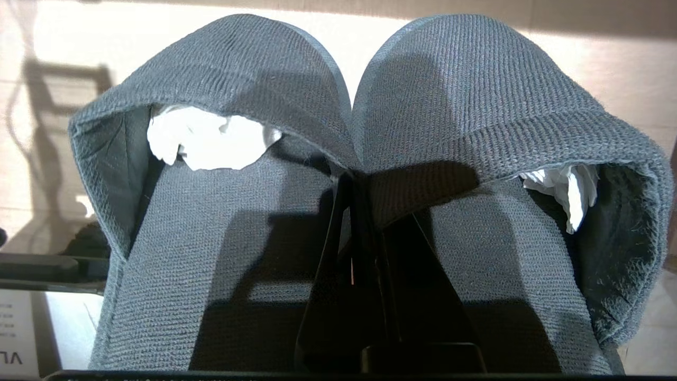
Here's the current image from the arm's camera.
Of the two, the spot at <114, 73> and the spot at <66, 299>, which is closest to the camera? The spot at <66, 299>.
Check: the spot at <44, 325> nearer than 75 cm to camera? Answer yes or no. Yes.
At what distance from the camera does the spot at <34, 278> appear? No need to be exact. 31 cm.
